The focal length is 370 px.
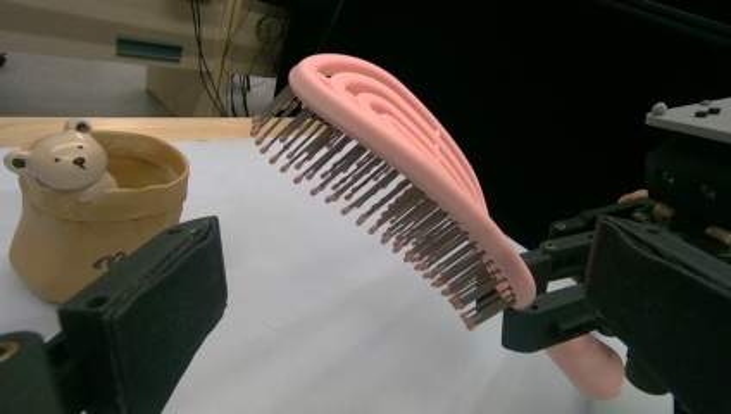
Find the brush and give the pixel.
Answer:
[388,173]

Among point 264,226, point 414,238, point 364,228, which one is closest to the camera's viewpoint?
point 414,238

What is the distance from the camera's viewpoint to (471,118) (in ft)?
4.091

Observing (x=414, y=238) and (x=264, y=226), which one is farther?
(x=264, y=226)

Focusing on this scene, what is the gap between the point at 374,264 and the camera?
1.133 feet

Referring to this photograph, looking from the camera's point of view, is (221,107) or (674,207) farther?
(221,107)

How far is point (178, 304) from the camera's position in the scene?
0.231ft

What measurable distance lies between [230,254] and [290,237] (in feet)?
0.197

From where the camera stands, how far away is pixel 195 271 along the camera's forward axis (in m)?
0.076

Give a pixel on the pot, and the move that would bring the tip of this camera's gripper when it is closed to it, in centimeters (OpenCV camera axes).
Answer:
(95, 221), offset (-14.5, 0.1, 7.2)

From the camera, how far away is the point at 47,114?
1375 millimetres

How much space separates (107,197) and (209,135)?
314 millimetres

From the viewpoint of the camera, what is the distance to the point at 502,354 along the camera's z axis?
30.6cm

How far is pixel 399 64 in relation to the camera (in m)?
1.437

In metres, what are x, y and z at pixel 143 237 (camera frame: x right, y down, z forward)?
(-0.123, 0.017, 0.208)

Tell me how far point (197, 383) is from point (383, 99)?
0.176 m

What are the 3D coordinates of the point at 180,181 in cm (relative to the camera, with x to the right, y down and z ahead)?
(-10.5, -1.4, 21.1)

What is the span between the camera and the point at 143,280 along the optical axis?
0.063 m

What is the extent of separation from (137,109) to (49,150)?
1.787 meters
